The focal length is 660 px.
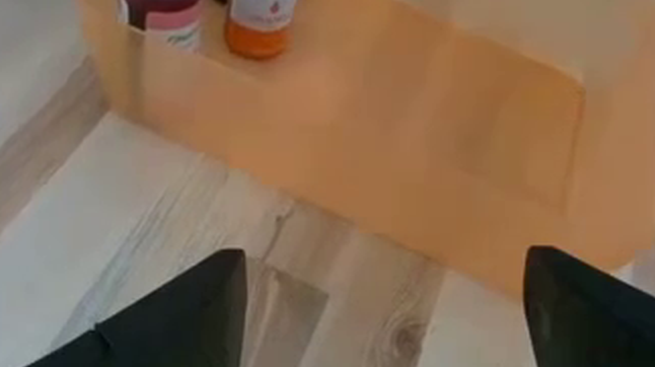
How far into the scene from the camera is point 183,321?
0.078m

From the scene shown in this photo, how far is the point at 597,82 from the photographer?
0.391 meters

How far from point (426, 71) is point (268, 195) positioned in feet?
0.432

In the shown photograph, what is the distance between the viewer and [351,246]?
29.9cm

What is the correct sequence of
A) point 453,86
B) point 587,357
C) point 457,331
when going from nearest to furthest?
point 587,357, point 457,331, point 453,86

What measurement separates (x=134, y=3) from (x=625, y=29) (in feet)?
0.882

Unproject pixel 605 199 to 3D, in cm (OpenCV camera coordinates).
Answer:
(13.1, 0.7, 30.9)

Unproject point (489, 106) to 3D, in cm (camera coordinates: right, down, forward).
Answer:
(9.2, -4.4, 37.2)

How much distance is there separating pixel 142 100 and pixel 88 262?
7.6 centimetres

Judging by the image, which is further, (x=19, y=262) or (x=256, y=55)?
(x=256, y=55)

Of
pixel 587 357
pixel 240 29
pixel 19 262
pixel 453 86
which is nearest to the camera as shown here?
pixel 587 357

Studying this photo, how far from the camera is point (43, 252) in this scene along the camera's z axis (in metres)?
0.265

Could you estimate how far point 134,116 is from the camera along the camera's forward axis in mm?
308

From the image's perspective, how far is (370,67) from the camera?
369 millimetres

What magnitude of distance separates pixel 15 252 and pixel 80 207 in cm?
3.1

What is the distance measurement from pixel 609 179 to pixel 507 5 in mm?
131

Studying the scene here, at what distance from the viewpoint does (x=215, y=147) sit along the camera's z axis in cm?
30.2

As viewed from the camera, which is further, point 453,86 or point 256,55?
point 453,86

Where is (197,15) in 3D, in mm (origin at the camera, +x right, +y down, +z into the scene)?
(-55, -71, 275)

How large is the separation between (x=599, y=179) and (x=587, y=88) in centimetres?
9.3

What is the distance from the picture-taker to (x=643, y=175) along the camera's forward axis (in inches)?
10.85

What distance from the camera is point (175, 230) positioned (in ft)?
0.933

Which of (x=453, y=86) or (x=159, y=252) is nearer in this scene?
(x=159, y=252)
